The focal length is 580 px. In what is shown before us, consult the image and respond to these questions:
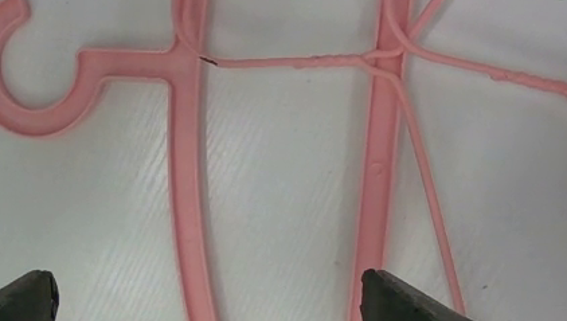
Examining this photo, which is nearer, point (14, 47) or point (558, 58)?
point (558, 58)

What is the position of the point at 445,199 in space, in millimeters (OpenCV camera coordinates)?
(77, 19, 290)

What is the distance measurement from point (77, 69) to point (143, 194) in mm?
75

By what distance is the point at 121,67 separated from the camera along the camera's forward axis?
0.991 feet

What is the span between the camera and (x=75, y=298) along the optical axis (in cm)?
30.7

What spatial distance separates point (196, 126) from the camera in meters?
0.298

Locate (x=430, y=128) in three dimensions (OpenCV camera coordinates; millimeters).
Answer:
(69, -15, 291)

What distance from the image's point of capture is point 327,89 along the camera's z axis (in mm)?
294

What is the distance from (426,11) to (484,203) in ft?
0.311

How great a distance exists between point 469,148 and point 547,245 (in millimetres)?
58

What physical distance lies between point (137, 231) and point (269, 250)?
0.071 metres

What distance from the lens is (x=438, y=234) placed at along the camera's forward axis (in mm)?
289

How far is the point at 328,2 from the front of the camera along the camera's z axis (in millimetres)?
294

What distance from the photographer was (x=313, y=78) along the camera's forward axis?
0.967ft

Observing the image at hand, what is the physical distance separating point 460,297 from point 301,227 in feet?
0.274

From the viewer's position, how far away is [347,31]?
11.57 inches

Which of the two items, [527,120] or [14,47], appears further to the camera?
[14,47]

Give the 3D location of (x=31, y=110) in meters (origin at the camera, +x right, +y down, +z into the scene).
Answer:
(-0.138, -0.028, 0.307)

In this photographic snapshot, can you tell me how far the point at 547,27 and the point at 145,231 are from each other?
0.216 m

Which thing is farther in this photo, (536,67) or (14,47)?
(14,47)

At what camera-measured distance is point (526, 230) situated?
0.287 meters
